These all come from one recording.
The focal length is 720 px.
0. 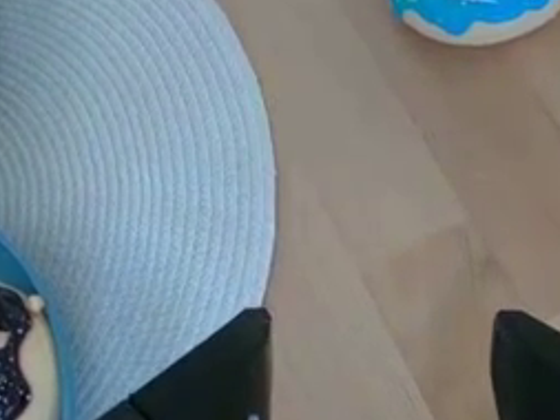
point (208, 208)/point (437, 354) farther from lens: Point (208, 208)
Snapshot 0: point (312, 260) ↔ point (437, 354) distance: 2.4in
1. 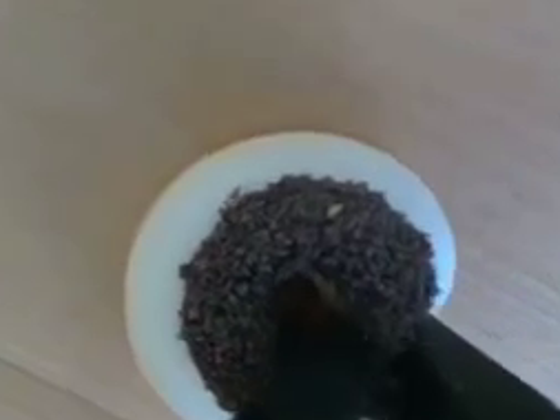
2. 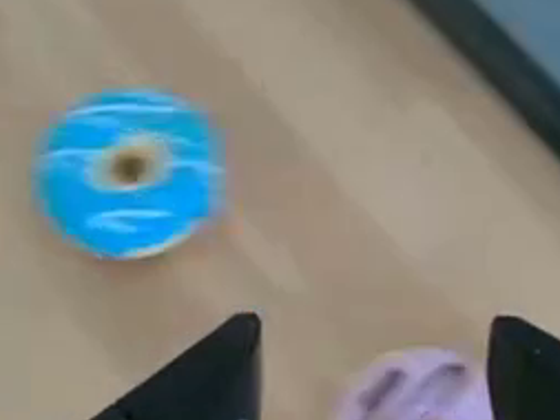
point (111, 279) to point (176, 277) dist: 1.2in
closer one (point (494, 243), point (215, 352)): Point (215, 352)
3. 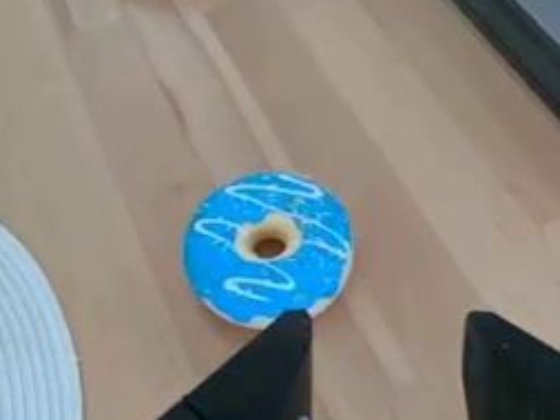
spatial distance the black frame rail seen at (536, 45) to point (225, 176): 7.8in
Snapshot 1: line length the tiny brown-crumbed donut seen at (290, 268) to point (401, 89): 1.3in
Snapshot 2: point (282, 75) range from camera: 15.2in
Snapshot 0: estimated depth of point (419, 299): 10.5in
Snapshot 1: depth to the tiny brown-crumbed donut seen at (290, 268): 3.9in
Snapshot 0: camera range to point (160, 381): 3.2in
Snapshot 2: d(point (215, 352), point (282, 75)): 12.1in
